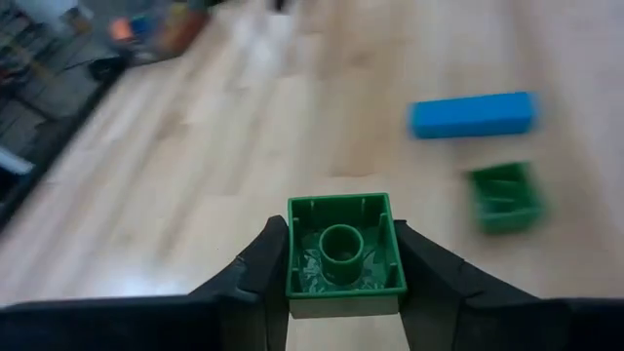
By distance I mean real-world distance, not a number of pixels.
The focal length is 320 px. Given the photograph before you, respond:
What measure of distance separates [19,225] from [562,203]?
609mm

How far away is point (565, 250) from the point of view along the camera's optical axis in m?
0.159

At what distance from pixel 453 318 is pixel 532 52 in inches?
9.88

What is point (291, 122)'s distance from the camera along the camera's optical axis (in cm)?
30.9

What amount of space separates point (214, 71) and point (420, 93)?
0.306 m

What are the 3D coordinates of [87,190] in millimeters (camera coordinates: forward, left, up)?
(409, 298, -16)

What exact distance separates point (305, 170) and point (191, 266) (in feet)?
0.405

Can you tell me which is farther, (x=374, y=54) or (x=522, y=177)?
(x=374, y=54)

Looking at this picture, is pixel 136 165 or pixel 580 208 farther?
pixel 136 165

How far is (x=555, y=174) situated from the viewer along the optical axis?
18.0cm

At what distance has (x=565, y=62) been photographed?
0.218 m

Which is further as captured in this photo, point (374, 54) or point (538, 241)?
point (374, 54)

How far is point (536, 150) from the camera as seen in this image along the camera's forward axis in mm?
192

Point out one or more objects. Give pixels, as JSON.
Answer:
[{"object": "small green block", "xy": [343, 255]}]

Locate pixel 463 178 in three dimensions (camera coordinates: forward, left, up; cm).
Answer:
(20.3, -9.6, 0.0)

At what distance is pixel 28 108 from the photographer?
110.31 inches

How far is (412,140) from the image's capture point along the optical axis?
236 mm

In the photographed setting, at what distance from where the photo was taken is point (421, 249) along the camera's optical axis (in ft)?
0.266
